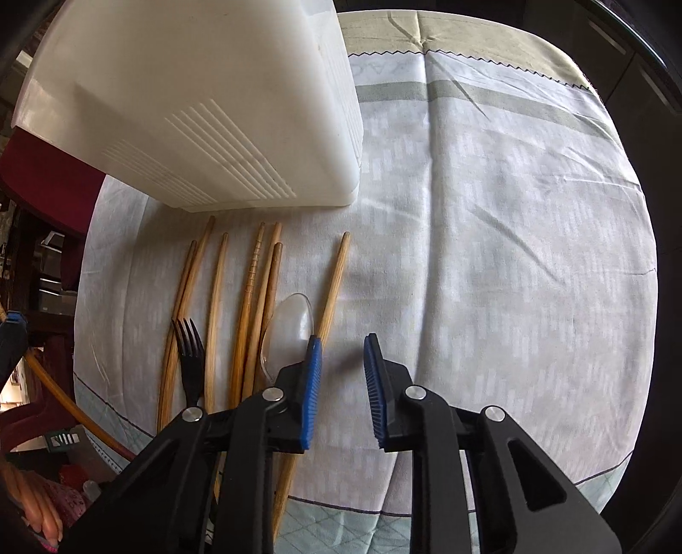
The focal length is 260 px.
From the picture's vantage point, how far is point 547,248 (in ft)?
0.380

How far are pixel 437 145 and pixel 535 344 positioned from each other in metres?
0.131

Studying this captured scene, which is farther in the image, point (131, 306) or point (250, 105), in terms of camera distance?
point (131, 306)

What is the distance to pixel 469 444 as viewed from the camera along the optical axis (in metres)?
0.064

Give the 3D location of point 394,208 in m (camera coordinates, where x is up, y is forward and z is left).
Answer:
(0.040, 0.139, -0.031)

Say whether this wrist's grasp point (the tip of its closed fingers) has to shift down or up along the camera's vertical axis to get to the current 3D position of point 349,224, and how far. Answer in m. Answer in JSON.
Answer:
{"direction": "up", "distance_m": 0.068}

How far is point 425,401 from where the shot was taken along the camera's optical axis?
73mm

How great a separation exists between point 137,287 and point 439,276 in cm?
22.9

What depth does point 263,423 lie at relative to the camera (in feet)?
0.215

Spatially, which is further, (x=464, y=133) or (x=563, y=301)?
(x=464, y=133)

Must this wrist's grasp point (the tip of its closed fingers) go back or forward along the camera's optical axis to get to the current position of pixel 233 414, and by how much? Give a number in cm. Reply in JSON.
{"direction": "back", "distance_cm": 5.8}

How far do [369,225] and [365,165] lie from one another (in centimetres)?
4.0

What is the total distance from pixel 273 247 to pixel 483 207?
4.81 inches

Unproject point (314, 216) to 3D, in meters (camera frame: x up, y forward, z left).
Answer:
(0.037, 0.148, 0.014)

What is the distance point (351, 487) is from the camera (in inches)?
4.69

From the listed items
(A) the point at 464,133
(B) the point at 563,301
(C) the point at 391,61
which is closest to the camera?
(B) the point at 563,301

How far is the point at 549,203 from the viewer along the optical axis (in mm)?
118

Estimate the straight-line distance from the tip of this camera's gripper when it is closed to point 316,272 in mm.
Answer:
45

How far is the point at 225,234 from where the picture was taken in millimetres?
159

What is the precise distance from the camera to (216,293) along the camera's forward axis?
15.3cm

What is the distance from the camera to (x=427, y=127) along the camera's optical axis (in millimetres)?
142

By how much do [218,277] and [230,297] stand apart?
0.052 ft

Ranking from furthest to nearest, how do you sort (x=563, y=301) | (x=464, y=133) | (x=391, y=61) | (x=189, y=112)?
(x=391, y=61), (x=464, y=133), (x=563, y=301), (x=189, y=112)

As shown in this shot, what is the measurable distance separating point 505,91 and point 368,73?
4.41 inches

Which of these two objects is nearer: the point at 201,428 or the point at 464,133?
the point at 201,428

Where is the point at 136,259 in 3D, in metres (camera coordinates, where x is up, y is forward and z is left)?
(0.020, 0.183, 0.181)

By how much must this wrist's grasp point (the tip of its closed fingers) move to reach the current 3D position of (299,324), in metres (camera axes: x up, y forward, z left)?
(0.013, 0.011, 0.022)
